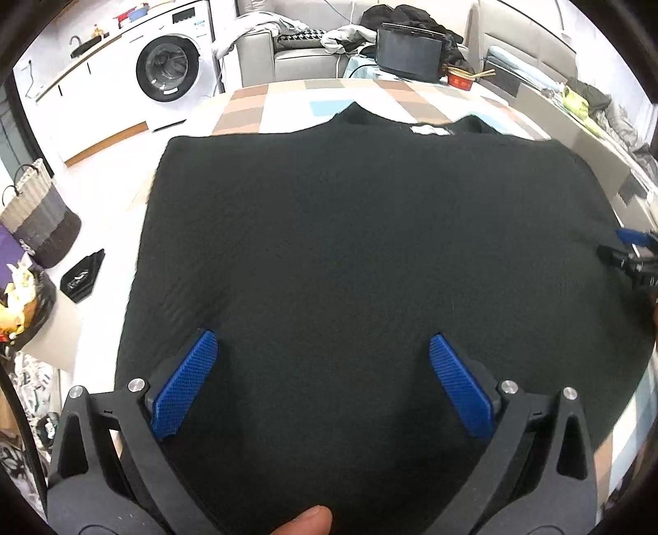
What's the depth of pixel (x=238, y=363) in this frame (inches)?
The camera is 4.0 in from pixel (x=238, y=363).
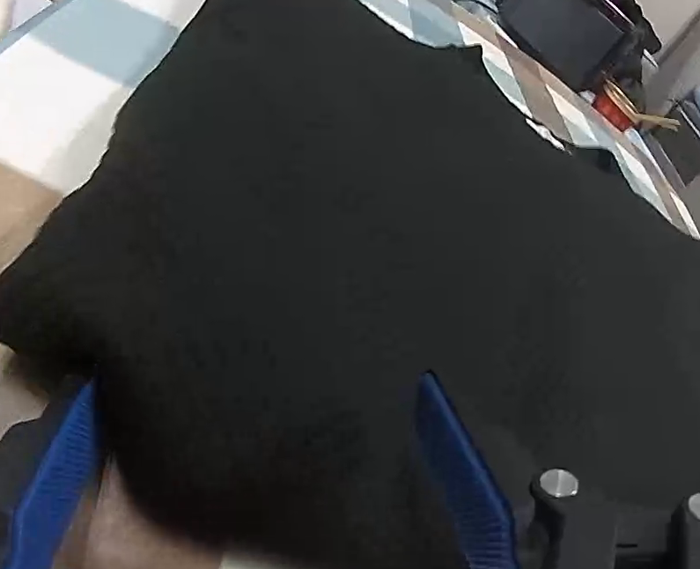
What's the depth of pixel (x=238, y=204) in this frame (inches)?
The camera is 6.1 in from pixel (x=238, y=204).
